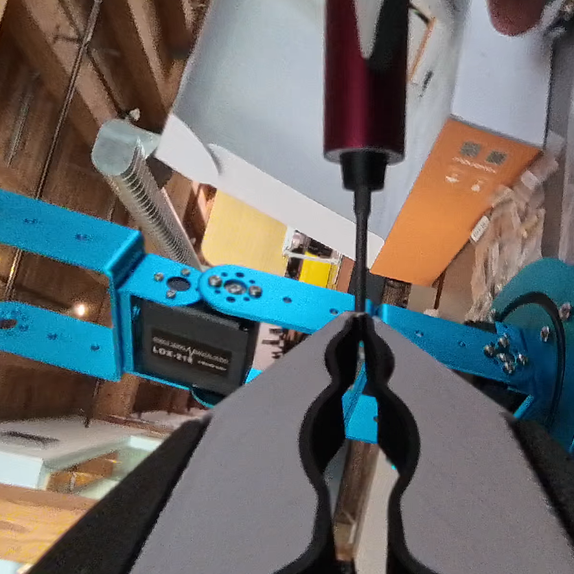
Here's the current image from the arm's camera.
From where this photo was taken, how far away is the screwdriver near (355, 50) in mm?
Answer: Around 125 millimetres
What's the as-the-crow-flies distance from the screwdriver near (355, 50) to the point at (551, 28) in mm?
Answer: Around 430 millimetres
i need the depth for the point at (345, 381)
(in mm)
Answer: Around 124 millimetres
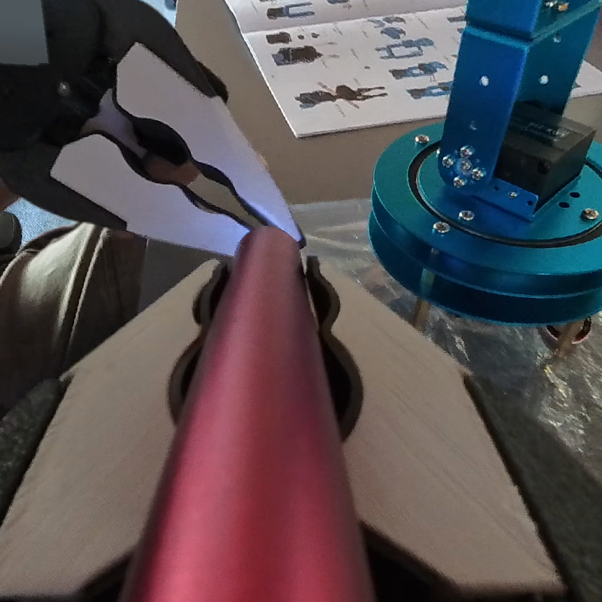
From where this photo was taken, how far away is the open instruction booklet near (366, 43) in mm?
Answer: Around 556 millimetres
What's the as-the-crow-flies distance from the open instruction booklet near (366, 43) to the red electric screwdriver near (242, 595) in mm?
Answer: Around 581 millimetres
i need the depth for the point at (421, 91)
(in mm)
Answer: Around 489 millimetres
